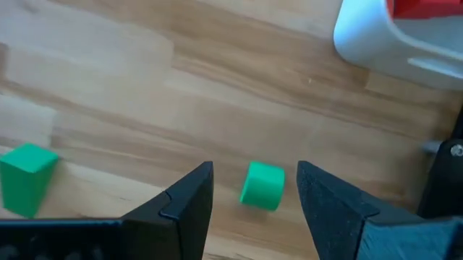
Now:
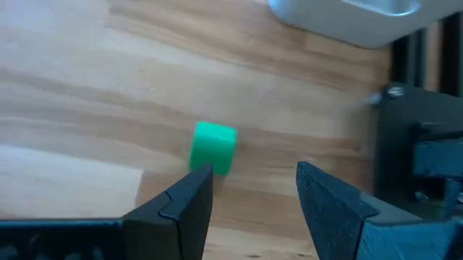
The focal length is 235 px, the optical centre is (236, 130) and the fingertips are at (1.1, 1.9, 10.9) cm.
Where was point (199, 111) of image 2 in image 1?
[251, 151]
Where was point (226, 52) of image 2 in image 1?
[281, 92]
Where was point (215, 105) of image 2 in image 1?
[266, 147]
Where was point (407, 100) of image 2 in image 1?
out of view
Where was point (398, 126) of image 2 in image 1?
[454, 180]
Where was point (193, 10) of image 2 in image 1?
[252, 48]
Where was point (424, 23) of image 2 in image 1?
out of view
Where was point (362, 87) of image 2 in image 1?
[421, 131]
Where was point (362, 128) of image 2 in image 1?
[411, 174]
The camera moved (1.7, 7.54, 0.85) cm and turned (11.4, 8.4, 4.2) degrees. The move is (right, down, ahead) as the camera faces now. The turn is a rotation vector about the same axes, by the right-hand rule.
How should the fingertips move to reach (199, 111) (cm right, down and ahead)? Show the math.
Same point in image 1: (251, 151)
Lens distortion: small
Without the rotation = (251, 151) rotated by (-11.4, -8.4, -4.2) degrees = (220, 200)
Parallax in y = 200 − 111 = 89 px
Pixels from centre = 200 − 130 = 70 px
Depth = (focal length × move down − pixels from centre × move ahead) / parallax = (235 × 7.54 − 70 × 0.85) / 89 = (1771.9 − 59.5) / 89 = 1712.4 / 89 = 19.2 cm
Right of the camera = (x − centre x) × depth / focal length = (199 − 236) × 19.2 / 235 = -3.0 cm
Down from the camera = (y − centre y) × depth / focal length = (111 − 130) × 19.2 / 235 = -1.6 cm
From the fingertips = (right, down, depth) − fingertips = (-3.0, -1.6, 19.2) − (1.1, 1.9, 10.9) = (-4.1, -3.5, 8.3) cm
Is that point where the fingertips would close? no
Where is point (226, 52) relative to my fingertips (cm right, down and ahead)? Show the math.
Same point in image 1: (281, 92)
Lens distortion: small
Without the rotation = (281, 92) rotated by (-11.4, -8.4, -4.2) degrees = (244, 138)
Parallax in y = 138 − 52 = 86 px
Pixels from centre = 138 − 130 = 8 px
Depth = (focal length × move down − pixels from centre × move ahead) / parallax = (235 × 7.54 − 8 × 0.85) / 86 = (1771.9 − 6.8) / 86 = 1765.1 / 86 = 20.5 cm
Right of the camera = (x − centre x) × depth / focal length = (226 − 236) × 20.5 / 235 = -0.9 cm
Down from the camera = (y − centre y) × depth / focal length = (52 − 130) × 20.5 / 235 = -6.8 cm
From the fingertips = (right, down, depth) − fingertips = (-0.9, -6.8, 20.5) − (1.1, 1.9, 10.9) = (-2.0, -8.7, 9.6) cm
Is that point where the fingertips would close? no
